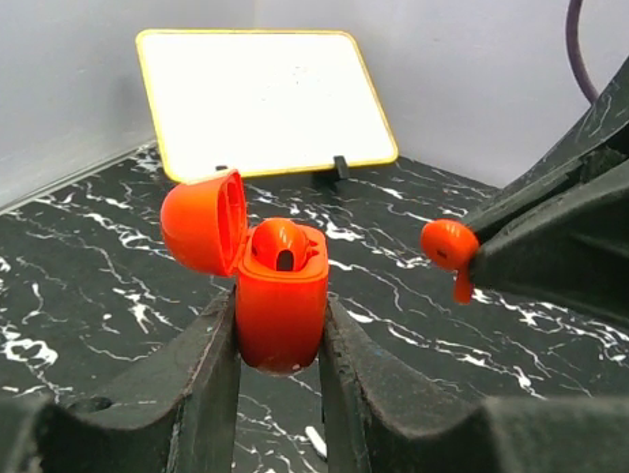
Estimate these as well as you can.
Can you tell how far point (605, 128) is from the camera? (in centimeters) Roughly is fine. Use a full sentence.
Point (605, 128) is at a depth of 19 centimeters.
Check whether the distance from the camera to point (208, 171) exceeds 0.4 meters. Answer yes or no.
Yes
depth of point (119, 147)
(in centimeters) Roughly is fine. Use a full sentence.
The distance between the lens and point (119, 147) is 68 centimeters.
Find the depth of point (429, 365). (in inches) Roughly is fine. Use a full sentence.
The depth of point (429, 365) is 17 inches.
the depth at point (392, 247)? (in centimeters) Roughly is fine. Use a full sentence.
In camera coordinates, point (392, 247) has a depth of 56 centimeters.
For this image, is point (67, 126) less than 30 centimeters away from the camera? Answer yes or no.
No
